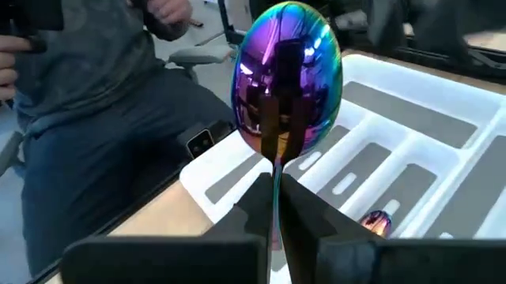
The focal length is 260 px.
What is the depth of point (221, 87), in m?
1.914
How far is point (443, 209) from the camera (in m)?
0.292
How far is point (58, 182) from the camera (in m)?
0.559
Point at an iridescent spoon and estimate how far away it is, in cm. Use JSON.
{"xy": [287, 84], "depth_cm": 8.8}
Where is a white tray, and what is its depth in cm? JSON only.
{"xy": [470, 103], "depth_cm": 36.8}
